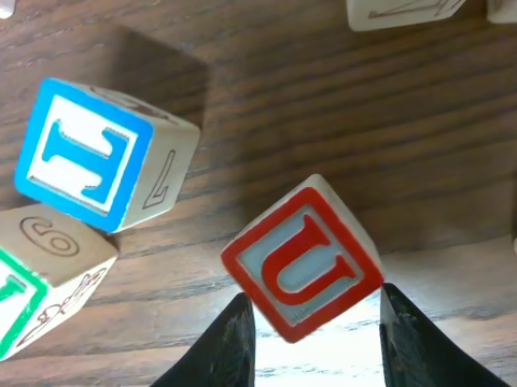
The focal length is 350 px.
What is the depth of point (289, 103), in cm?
10.9
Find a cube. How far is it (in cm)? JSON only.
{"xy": [302, 258], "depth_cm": 8.2}
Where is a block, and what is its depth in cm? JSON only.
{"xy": [108, 151], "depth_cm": 8.3}
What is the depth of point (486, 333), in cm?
11.4
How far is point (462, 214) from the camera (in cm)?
10.9
